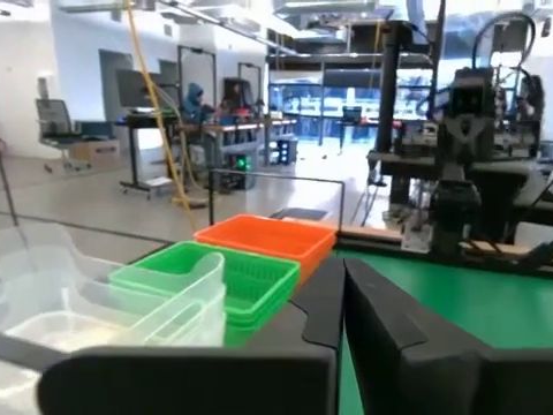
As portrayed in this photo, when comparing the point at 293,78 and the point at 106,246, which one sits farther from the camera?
the point at 293,78

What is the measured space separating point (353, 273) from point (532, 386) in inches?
2.19

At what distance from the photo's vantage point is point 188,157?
447.8 centimetres

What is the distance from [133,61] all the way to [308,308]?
6.485m

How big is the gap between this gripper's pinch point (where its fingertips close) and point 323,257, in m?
0.385

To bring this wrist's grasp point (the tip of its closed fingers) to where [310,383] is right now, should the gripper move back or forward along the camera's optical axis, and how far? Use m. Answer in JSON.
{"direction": "back", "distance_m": 0.073}

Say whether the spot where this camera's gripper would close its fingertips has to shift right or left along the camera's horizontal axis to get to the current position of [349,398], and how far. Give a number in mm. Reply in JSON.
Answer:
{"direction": "right", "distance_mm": 53}

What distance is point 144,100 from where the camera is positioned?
14.878 feet

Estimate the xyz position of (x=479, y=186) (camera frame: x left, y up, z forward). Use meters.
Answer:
(-0.551, 0.058, 0.969)

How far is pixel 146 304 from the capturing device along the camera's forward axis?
0.317m

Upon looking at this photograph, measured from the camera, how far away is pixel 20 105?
5449 mm

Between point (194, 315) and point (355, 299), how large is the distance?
0.172m

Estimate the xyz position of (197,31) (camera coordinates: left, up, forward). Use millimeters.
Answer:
(1024, 2305, 4973)

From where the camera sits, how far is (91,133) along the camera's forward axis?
18.150 feet

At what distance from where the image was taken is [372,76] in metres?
4.525

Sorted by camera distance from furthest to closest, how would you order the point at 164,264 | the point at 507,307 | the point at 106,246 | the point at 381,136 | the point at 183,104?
the point at 183,104 → the point at 106,246 → the point at 381,136 → the point at 507,307 → the point at 164,264

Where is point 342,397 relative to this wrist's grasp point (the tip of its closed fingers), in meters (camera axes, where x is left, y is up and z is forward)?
(-0.047, -0.164, 0.248)

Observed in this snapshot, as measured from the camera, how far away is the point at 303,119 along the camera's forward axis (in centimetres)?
480.0

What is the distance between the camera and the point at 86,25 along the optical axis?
5441mm

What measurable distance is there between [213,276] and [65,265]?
0.173m

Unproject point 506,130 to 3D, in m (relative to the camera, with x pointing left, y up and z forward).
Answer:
(-0.320, 0.107, 0.494)

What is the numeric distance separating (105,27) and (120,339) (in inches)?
254.80

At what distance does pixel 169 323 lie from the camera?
8.34 inches

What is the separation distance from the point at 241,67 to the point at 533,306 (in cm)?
481.3

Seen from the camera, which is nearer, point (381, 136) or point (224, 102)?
point (381, 136)

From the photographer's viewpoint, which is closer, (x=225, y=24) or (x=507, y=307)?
(x=507, y=307)

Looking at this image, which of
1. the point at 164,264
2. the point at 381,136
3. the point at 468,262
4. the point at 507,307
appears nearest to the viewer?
the point at 164,264
